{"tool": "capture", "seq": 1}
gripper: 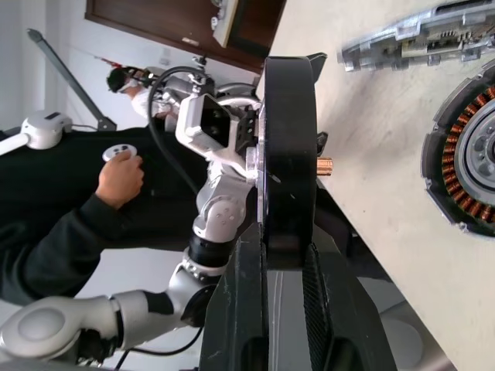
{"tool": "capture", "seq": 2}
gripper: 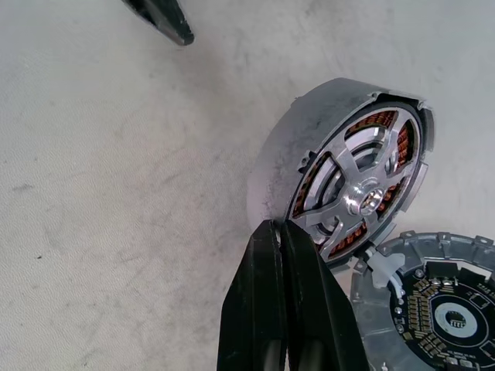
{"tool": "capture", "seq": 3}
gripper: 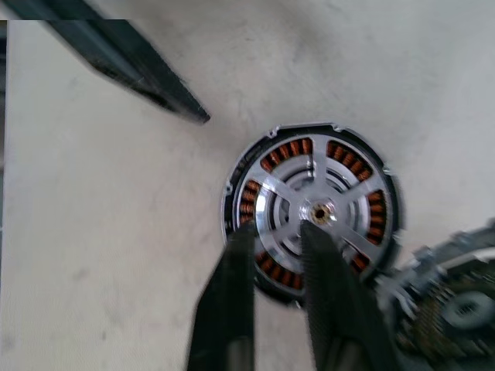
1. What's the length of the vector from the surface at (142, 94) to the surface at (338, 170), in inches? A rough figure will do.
3 inches.
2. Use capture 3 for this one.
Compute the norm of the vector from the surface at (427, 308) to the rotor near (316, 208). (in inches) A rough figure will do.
2 inches.
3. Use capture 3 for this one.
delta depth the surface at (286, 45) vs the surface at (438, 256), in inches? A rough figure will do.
3 inches.
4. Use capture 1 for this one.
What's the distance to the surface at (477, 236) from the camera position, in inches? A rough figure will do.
6 inches.
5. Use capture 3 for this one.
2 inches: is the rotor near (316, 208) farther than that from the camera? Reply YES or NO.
YES.
